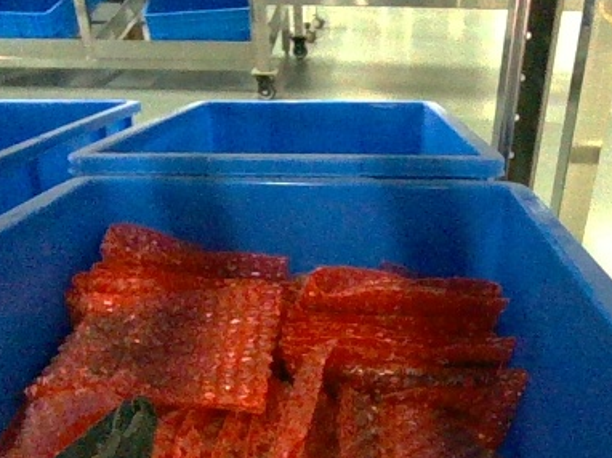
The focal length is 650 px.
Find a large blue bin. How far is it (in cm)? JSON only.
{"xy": [303, 138], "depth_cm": 94.2}
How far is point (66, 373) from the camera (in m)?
0.368
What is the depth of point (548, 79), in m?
0.737
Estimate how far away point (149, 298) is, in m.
0.429
